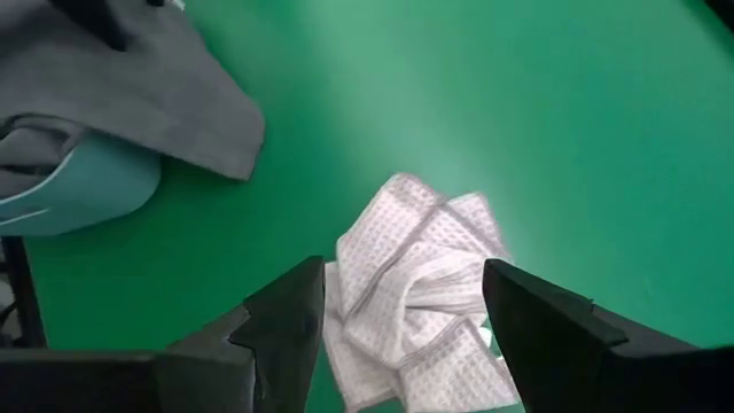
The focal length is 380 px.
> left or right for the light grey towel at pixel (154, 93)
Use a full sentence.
Measured against the claw, the light grey towel at pixel (154, 93) lies left.
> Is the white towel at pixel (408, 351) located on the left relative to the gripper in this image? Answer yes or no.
No
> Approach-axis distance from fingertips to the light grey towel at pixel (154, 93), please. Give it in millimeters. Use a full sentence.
Ignoring sideways offset, the light grey towel at pixel (154, 93) is ahead of the fingertips along the approach axis by 205 millimeters.
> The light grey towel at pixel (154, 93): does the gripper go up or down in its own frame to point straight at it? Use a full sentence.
In the end effector's frame, the vertical direction toward the light grey towel at pixel (154, 93) is up.
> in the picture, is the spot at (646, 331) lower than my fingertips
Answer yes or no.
Yes.
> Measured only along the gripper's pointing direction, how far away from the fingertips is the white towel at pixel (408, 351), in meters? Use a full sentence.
Along where the gripper points, the separation between its tips and the white towel at pixel (408, 351) is 0.121 meters.
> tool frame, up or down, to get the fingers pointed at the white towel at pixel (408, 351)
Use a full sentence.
For pointing at the white towel at pixel (408, 351), the required vertical shift in the gripper's own frame is down.
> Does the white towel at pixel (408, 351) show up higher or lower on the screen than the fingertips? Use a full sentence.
In the photo, the white towel at pixel (408, 351) appears lower than the fingertips.
